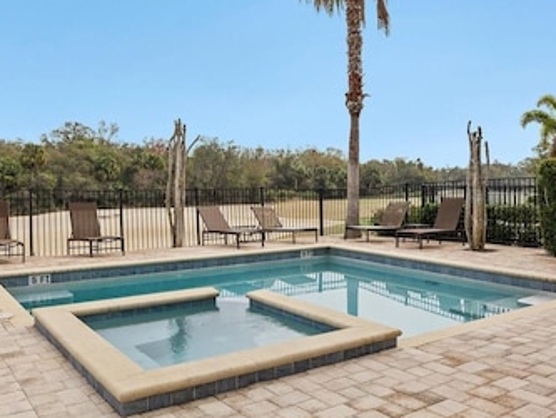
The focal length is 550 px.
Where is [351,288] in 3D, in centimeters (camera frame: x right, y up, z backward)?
(119, -128, -901)

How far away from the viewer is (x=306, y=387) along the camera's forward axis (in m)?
3.75

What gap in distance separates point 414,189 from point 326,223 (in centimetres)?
524

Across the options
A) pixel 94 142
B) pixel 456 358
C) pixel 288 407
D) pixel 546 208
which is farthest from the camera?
pixel 94 142

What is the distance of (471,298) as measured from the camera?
26.5ft

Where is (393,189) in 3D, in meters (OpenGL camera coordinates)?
(3.26, 0.56, -15.72)

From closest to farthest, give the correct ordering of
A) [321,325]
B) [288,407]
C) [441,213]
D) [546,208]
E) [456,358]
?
[288,407] < [456,358] < [321,325] < [546,208] < [441,213]

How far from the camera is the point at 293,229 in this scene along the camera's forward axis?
41.2 feet

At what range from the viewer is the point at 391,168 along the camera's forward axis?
123 ft

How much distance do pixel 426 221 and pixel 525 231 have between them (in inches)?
97.8

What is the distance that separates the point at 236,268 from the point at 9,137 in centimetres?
2439

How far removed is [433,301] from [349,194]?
631 cm

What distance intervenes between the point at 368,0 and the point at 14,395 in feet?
42.1

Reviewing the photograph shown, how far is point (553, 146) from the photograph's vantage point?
2116cm

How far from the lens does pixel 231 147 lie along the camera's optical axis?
102 ft

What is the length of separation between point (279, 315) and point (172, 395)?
112 inches

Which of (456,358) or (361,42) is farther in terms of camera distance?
(361,42)

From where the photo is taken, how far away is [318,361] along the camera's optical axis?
4.16m

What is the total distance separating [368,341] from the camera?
446cm

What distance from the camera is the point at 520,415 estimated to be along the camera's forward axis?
3.28m

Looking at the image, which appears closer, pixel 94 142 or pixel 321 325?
pixel 321 325

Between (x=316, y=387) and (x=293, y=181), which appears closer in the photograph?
(x=316, y=387)

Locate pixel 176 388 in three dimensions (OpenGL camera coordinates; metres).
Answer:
(-0.64, -1.12, -3.44)
